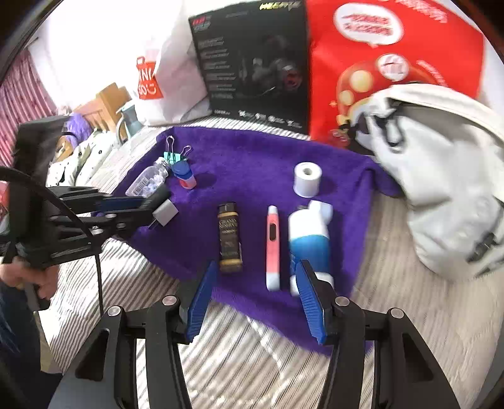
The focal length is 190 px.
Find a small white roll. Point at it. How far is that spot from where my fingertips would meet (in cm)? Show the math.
Where the fingertips would meet: pixel (257, 267), depth: about 12.9 cm
Small white roll: pixel (308, 179), depth: about 20.1 cm
Forward = object depth - fingertip depth = 20.1 - 12.9 = 7.2 cm
Right of the fingertips: about 5.5 cm
Down from the fingertips: about -7.3 cm
Straight-line distance = sqrt(forward^2 + right^2 + down^2) = sqrt(7.2^2 + 5.5^2 + (-7.3)^2) = 11.6 cm
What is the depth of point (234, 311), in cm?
16.7
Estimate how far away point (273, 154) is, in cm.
25.8
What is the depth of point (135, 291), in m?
0.187
